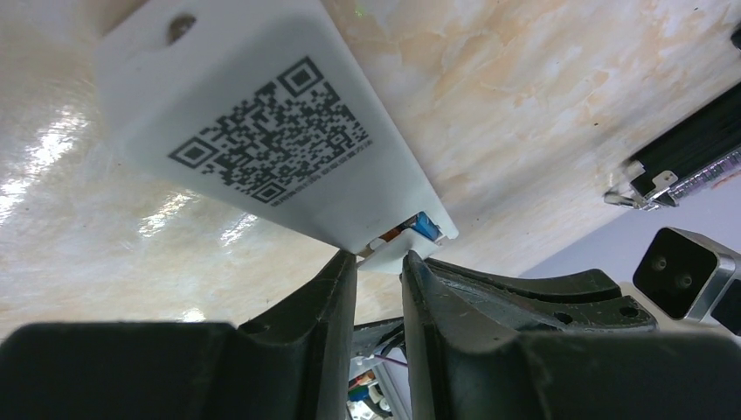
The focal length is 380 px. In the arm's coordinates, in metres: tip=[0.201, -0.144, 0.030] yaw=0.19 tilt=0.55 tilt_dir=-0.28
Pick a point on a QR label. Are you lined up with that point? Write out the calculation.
QR label: pixel (289, 135)
Spot straight below the gripper: (376, 259)
Offset right in the picture ≈ -0.017 m
Offset up in the picture ≈ 0.091 m
Picture right, in the arm's axes = (cos(yaw), sin(yaw)) = (cos(0.19), sin(0.19)) = (0.982, 0.189)
Picture up, in the arm's axes = (-sin(yaw), cos(yaw)) = (-0.189, 0.982)
Move = offset right × picture right + offset up × picture up = -0.017 × (0.982, 0.189) + 0.091 × (-0.189, 0.982) = (-0.034, 0.086) m
Goal = tip + move = (0.201, -0.144) + (-0.034, 0.086) = (0.167, -0.058) m
Length of the move = √((-0.034)² + 0.086²) = 0.092 m
Lined up (within 0.02 m)? 0.092 ≥ 0.02, so no
